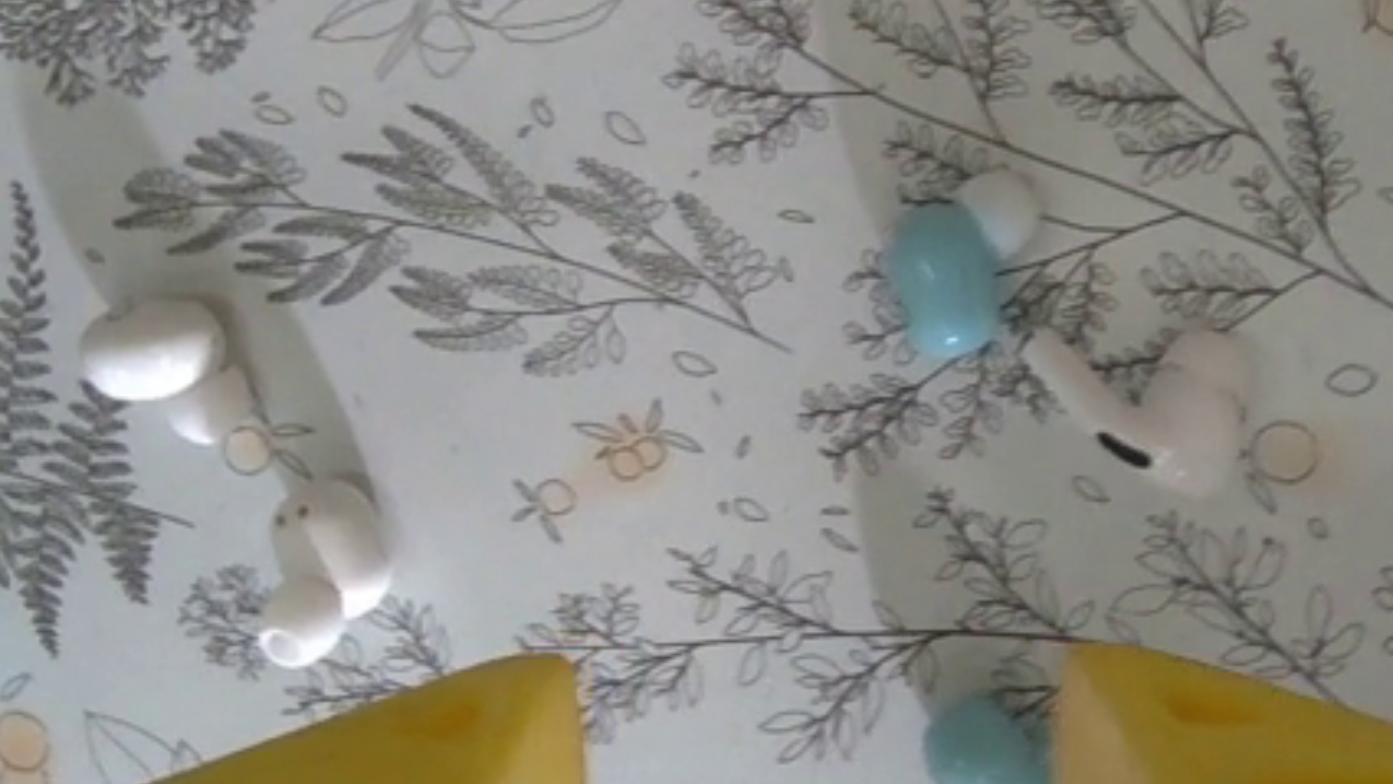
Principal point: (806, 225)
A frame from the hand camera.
Query: Locate the white earbud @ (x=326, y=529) in 3D relative to the camera. Output x, y, z in mm, where the axes are x right, y down, z forward.
Result: [-72, 46, 191]
